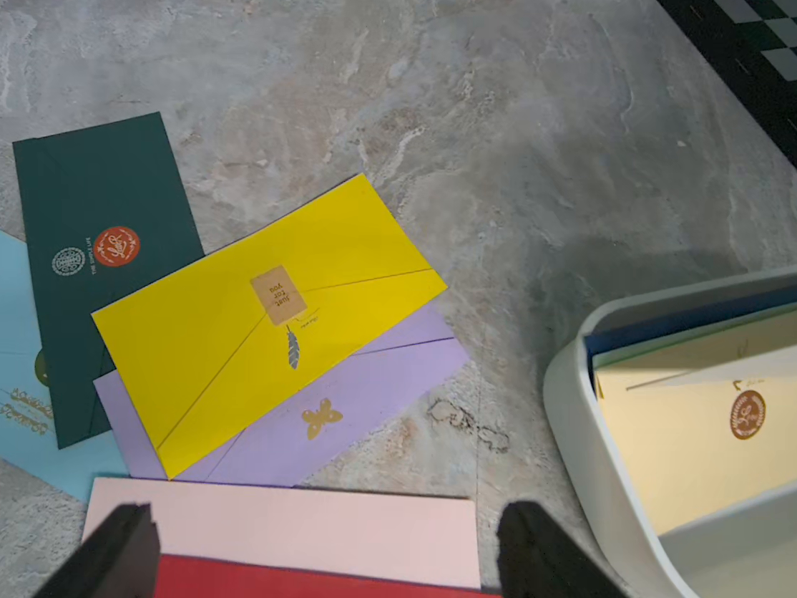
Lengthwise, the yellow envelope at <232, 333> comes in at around 0.218 meters.
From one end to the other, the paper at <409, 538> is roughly 0.222 meters.
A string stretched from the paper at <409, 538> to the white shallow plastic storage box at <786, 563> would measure 0.236 meters.
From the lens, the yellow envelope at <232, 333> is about 0.320 meters away.
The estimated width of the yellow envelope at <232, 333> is 0.108 meters.
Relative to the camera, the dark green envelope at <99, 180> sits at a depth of 0.360 meters.
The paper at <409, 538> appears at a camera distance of 0.277 meters.
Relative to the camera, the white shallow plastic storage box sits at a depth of 0.294 meters.
